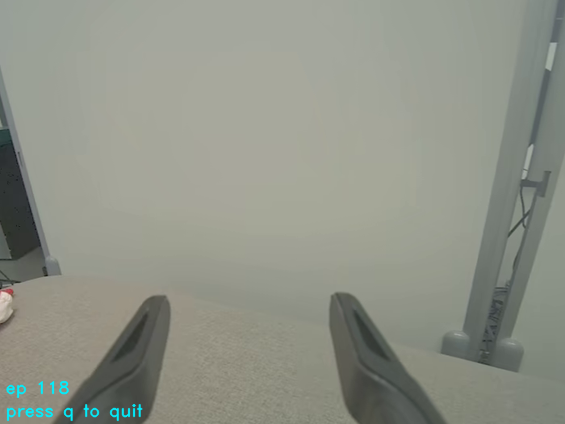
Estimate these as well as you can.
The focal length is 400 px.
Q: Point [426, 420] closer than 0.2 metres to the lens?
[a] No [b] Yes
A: b
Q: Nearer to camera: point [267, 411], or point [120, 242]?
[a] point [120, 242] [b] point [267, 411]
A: b
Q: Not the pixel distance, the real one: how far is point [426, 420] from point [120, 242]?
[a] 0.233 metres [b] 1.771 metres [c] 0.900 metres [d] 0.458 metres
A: c
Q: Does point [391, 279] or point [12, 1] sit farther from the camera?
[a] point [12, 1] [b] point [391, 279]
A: a
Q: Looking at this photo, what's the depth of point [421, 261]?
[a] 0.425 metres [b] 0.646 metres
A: b
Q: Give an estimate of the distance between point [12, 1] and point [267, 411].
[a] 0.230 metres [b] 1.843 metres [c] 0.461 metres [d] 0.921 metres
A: d
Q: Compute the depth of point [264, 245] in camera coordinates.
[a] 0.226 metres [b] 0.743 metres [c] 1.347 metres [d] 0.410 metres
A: b
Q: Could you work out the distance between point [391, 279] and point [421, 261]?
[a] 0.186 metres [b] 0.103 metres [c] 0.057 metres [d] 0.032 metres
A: c
